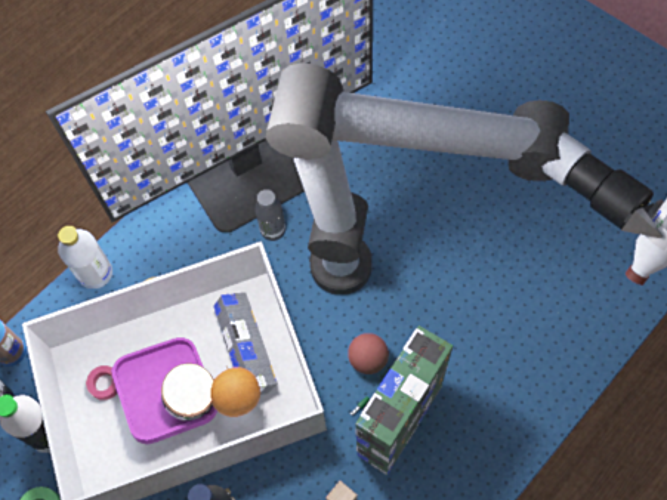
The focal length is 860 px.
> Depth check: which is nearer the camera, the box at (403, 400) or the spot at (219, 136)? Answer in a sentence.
I'd say the box at (403, 400).
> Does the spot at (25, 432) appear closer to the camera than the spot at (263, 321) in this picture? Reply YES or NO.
YES.
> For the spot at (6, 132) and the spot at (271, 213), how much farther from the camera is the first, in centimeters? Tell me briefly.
Close to 110 centimeters.
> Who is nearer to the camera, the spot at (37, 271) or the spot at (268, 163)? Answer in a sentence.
The spot at (268, 163) is in front.
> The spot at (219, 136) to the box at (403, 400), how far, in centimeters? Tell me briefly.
Approximately 54 centimeters.
